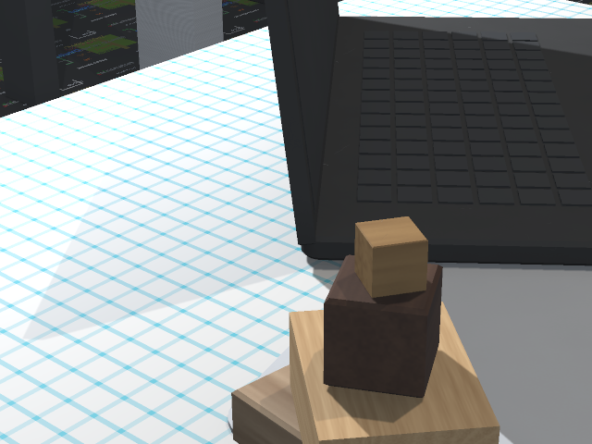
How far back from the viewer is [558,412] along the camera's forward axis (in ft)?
1.465

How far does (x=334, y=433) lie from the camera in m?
0.350

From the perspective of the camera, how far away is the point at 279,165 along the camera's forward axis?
65.5 cm

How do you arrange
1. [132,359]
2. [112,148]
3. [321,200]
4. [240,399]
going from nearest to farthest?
[240,399]
[132,359]
[321,200]
[112,148]

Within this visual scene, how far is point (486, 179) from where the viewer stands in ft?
1.964

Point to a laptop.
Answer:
[437,130]

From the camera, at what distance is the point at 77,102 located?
29.23 inches

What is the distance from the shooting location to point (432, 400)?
365 millimetres

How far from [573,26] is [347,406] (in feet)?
1.720

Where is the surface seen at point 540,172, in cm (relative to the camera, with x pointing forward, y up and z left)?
(60.8, 2.4, -12.0)

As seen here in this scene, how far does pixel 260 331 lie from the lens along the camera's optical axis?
0.503 metres

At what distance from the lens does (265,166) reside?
2.145 feet

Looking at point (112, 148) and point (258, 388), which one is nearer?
point (258, 388)

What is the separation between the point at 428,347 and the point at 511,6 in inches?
23.52

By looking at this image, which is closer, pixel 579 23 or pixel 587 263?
pixel 587 263

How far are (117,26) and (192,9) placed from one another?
80.9cm

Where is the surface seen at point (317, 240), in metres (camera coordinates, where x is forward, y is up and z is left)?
(0.548, -0.008, -0.010)

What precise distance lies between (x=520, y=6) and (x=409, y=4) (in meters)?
0.082
